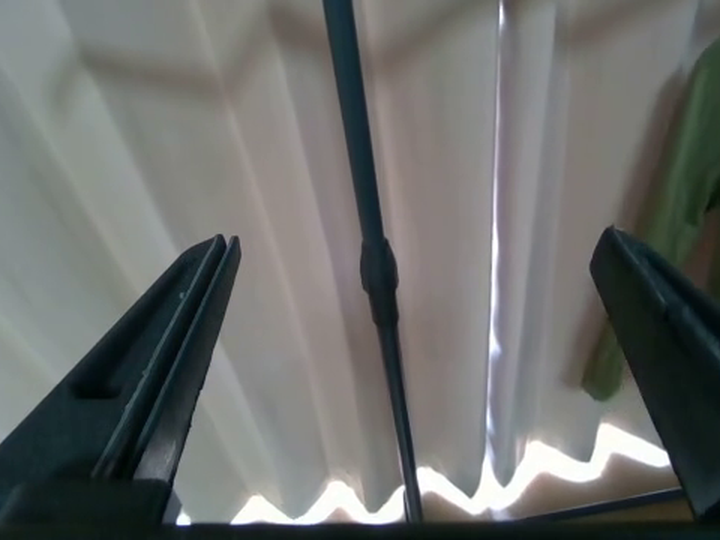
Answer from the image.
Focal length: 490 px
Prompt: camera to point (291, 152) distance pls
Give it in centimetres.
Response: Around 51.7 cm.

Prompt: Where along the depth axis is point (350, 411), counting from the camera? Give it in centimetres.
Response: Around 84.0 cm.

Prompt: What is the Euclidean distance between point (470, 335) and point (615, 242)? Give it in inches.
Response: Around 23.4 in.

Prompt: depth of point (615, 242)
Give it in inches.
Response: Around 5.7 in.

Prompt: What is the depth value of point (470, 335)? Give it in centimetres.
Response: Around 72.4 cm.

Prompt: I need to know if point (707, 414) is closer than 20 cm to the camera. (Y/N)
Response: Y.

